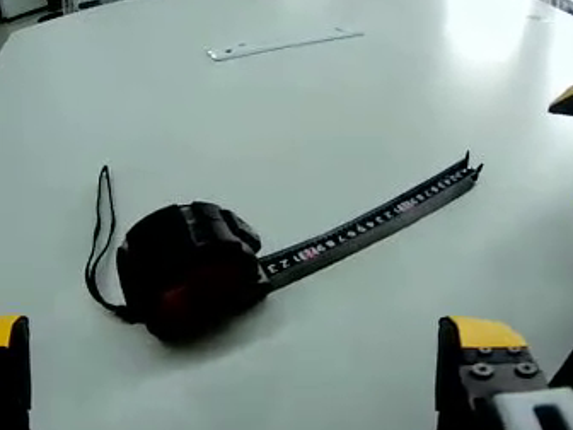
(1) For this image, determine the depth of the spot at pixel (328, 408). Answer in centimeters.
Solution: Approx. 20.6 cm.
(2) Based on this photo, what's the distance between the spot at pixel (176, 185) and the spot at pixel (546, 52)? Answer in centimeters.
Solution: Approx. 95.0 cm.
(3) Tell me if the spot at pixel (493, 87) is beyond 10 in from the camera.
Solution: Yes.
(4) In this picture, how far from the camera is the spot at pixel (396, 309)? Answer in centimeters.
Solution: Approx. 25.4 cm.
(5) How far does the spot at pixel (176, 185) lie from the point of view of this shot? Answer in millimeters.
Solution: Approx. 332 mm.
